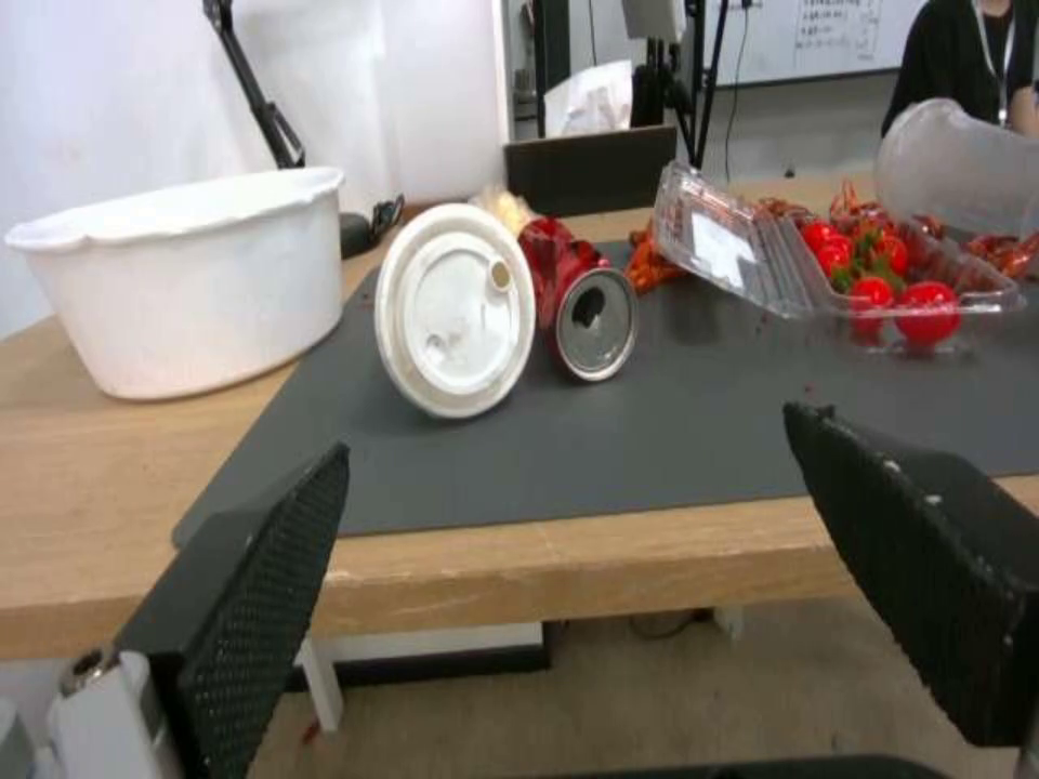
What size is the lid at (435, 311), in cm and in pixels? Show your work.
Real size ≈ 8.7 cm
Edges: (375, 311), (534, 311)
Size in the image = 534 - 375 = 159 px
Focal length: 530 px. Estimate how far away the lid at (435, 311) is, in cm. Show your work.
Depth = focal length × real size / size in the image = 530 × 8.7 / 159 = 29.0 cm
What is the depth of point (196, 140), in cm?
78.3
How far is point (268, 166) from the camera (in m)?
0.80
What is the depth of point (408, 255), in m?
0.28
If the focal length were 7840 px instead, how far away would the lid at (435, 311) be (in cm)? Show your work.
Depth = focal length × real size / size in the image = 7840 × 8.7 / 159 = 429.0 cm
